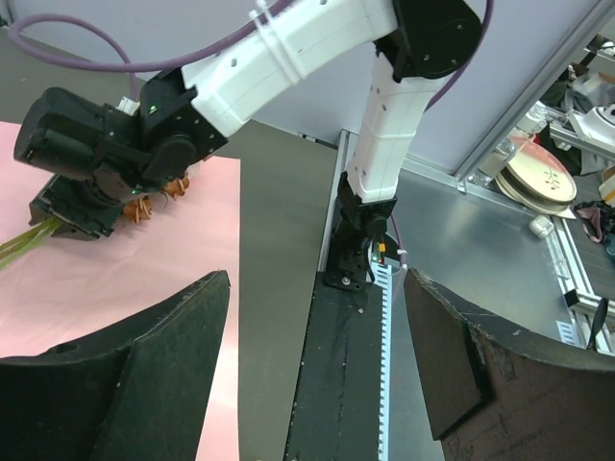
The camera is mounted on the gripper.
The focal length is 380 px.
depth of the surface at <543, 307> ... 71 cm.
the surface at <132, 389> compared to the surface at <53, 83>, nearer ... The surface at <132, 389>.
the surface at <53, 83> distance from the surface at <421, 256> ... 74 cm.
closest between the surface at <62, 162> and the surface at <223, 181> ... The surface at <62, 162>.
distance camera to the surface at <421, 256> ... 69 cm.
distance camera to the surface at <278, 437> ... 44 cm.
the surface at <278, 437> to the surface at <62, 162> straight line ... 37 cm.
